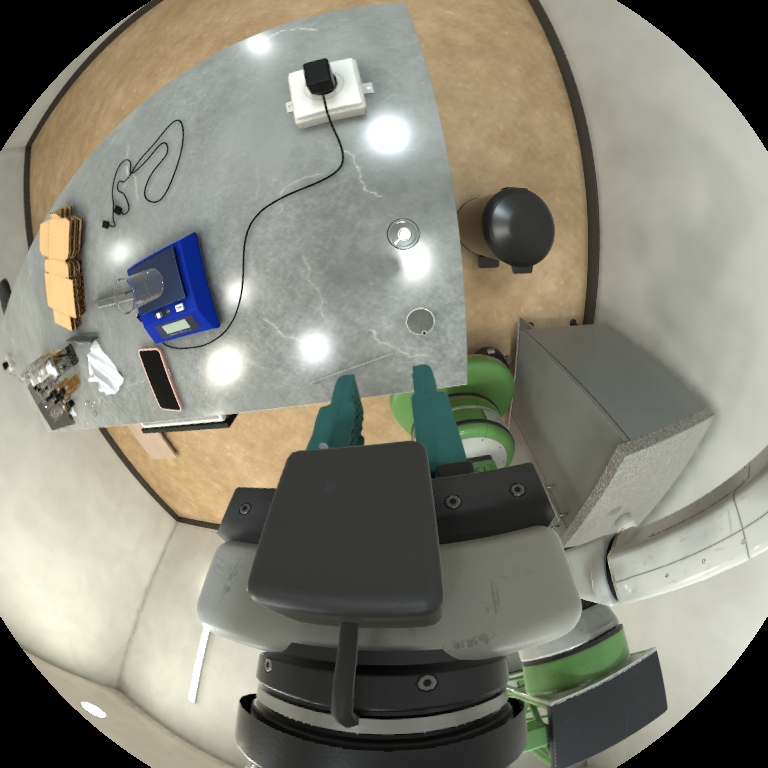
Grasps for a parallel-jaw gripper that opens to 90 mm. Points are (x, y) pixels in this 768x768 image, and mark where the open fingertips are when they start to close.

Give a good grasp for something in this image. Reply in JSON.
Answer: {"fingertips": [[400, 256], [403, 211]]}

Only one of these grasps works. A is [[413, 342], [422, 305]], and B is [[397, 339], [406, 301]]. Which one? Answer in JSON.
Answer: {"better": "A", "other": "misses"}

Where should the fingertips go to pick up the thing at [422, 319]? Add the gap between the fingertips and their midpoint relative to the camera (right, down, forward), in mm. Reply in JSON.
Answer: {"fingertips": [[418, 344], [425, 304]], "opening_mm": 62, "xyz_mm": [54, -84, 375]}

